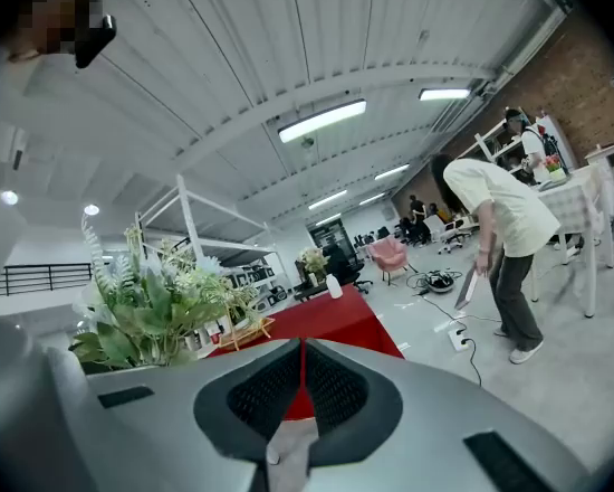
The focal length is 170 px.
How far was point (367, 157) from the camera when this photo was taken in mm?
3951

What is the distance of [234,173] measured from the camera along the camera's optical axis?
8.772ft

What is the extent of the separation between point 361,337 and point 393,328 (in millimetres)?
1455

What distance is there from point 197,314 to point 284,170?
346.5 cm

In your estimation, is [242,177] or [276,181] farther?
[276,181]

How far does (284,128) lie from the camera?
179.9 centimetres

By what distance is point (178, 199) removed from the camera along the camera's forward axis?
111.9cm

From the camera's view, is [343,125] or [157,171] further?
[343,125]

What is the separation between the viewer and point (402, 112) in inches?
100.21

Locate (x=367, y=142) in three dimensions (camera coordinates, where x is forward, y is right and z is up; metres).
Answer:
(3.311, 1.330, 2.287)

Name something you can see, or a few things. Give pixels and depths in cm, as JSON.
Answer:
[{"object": "vase", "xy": [333, 286], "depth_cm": 85.1}]

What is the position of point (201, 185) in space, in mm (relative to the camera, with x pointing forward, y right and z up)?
(2380, -1681, 997)

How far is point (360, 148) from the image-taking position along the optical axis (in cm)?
341.7

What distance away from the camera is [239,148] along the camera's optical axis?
218.2cm

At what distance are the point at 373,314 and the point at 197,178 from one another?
9.670 feet

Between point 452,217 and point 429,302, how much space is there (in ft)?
11.26

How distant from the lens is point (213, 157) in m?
2.10

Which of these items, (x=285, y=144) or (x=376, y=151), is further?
(x=376, y=151)
